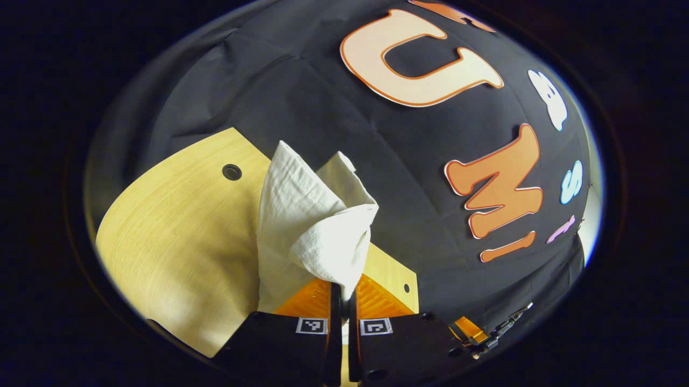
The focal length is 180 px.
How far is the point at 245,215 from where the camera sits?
39.3 centimetres

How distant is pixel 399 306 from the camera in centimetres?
7.5

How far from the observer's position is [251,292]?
0.920 ft

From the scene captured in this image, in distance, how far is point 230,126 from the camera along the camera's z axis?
0.471 metres

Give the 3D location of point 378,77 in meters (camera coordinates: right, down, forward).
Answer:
(0.076, -0.297, 0.286)

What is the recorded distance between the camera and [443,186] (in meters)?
0.404

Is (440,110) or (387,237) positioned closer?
(440,110)

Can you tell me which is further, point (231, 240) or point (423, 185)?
point (423, 185)

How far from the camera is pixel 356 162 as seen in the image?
454 mm

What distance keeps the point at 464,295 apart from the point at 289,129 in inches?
46.70

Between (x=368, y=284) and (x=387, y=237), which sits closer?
(x=368, y=284)

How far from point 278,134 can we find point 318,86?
21.2 cm

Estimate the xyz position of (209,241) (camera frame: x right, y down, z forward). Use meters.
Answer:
(-0.294, 0.110, 0.278)

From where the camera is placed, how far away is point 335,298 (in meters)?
0.086

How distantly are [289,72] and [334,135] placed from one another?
0.249 m

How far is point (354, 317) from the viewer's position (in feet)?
0.222

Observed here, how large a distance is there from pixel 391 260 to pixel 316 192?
70.5cm
